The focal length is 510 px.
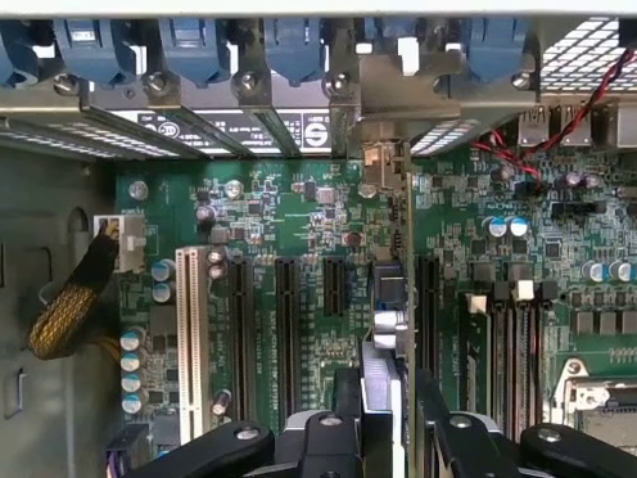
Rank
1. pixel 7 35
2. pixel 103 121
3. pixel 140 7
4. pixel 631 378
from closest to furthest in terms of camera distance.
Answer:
pixel 140 7, pixel 7 35, pixel 103 121, pixel 631 378

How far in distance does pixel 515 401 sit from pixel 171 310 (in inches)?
6.22

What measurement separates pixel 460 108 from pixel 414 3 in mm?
48

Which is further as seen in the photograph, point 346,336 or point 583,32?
point 346,336

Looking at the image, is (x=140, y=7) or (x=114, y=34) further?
(x=114, y=34)

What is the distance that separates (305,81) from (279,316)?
13.1cm

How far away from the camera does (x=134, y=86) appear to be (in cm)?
11.5

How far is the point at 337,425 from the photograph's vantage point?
4.08 inches

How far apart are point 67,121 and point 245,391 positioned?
142 millimetres

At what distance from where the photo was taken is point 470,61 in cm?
10.1

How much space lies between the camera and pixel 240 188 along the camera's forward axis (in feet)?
0.736

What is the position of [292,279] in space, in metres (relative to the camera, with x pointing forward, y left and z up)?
(0.216, 0.011, -0.017)

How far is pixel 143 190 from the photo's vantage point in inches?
8.91

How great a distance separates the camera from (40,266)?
18.5 centimetres

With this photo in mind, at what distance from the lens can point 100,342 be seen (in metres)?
0.219

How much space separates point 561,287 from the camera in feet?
0.729

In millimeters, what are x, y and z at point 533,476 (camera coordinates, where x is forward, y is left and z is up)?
(92, -40, -44)
